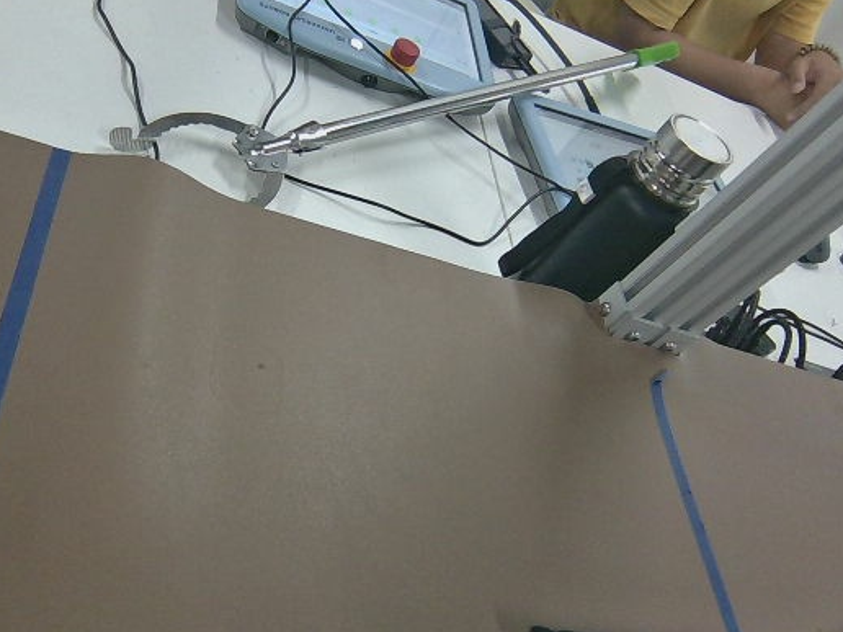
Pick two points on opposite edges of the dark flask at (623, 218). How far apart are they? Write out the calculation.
Real span ~ 6.5 cm
Edges: (586, 180), (653, 249)
Span in pixels = sqrt((653 - 586)**2 + (249 - 180)**2) = 96 px
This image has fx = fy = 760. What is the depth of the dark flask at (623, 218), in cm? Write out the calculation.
Depth = focal length * real span / span in pixels = 760 * 6.5 / 96 = 51.5 cm
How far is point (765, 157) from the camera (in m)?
0.430
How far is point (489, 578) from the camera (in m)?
0.371
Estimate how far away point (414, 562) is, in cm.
36.0
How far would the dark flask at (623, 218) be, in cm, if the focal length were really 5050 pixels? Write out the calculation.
Depth = focal length * real span / span in pixels = 5050 * 6.5 / 96 = 341.9 cm
